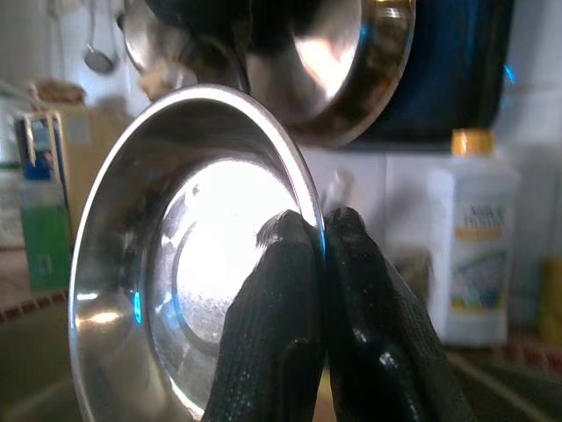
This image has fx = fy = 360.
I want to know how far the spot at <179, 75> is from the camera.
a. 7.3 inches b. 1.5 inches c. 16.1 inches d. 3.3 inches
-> c
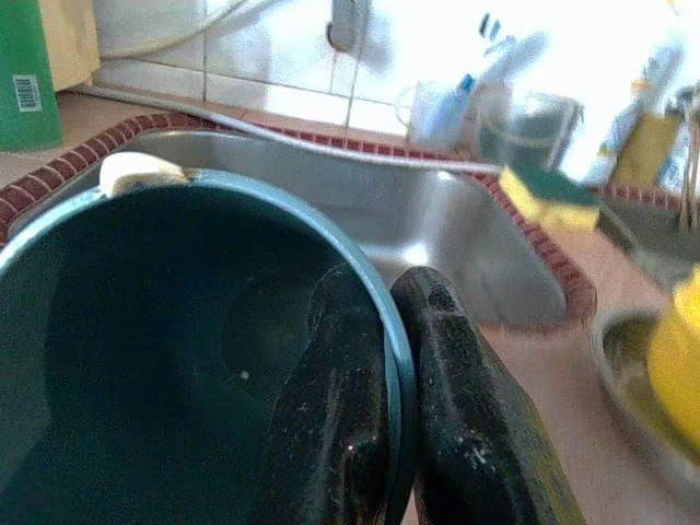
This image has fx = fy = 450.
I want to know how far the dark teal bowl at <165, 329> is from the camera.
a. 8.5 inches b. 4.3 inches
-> b
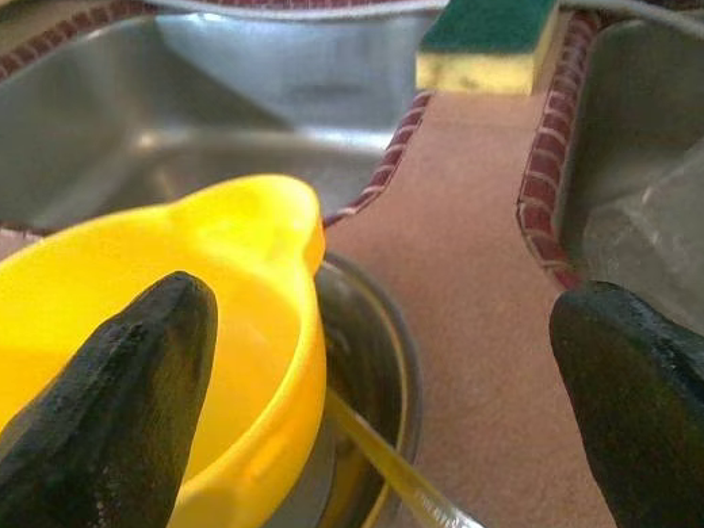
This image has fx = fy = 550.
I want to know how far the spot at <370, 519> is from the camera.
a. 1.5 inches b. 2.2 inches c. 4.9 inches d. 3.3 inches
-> c
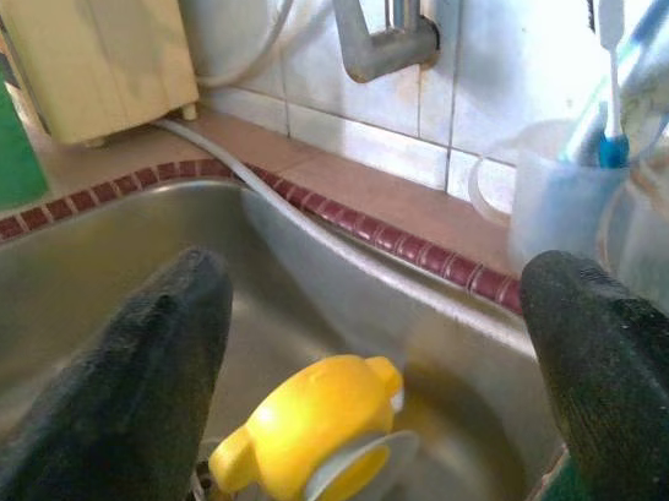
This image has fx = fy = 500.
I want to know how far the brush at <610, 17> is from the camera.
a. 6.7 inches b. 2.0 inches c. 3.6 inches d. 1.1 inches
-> a
